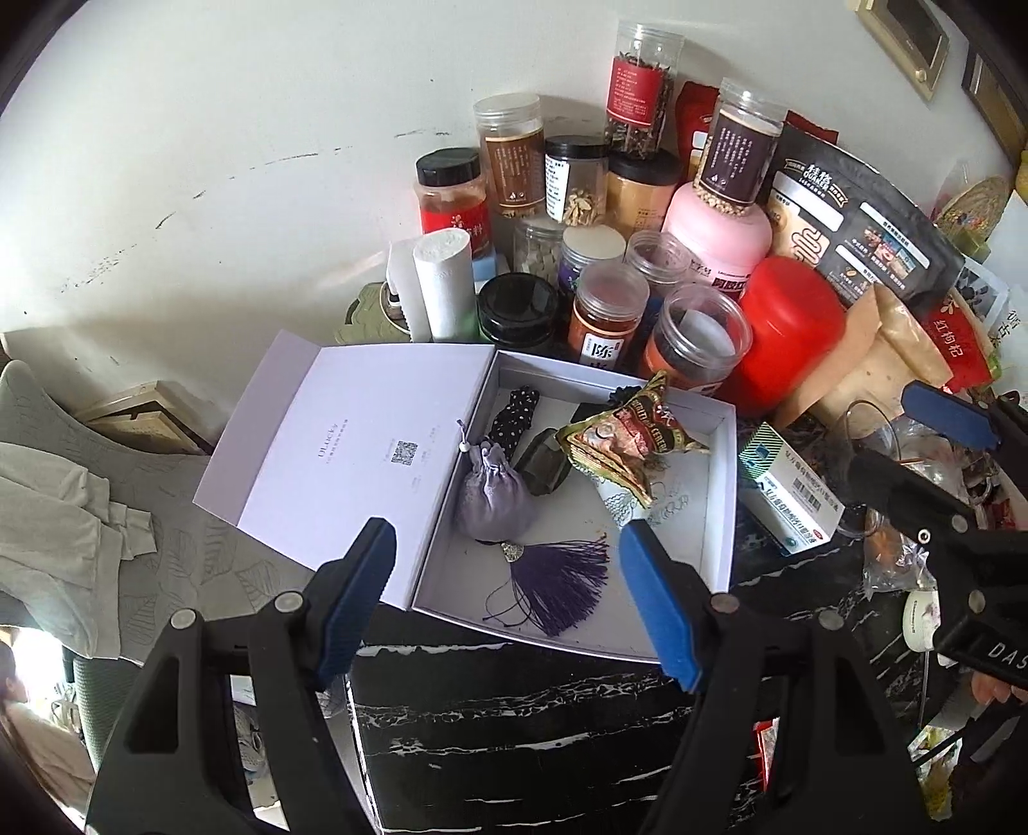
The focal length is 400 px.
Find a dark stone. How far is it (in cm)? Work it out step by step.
Pixel: (547, 460)
Opposite edges: (530, 441), (560, 485)
Apparent size = sqrt((560 - 530)**2 + (485 - 441)**2) = 53 px
Actual size ~ 4.2 cm
Distance = focal length * actual size / apparent size = 400 * 4.2 / 53 = 31.7 cm
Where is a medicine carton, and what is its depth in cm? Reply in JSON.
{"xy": [788, 495], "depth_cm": 26.1}
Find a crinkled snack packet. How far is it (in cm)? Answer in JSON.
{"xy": [627, 444], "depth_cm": 26.3}
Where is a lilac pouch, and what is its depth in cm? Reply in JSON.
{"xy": [495, 498], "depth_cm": 28.7}
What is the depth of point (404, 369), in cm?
35.1
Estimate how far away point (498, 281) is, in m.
0.35
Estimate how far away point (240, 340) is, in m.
0.48
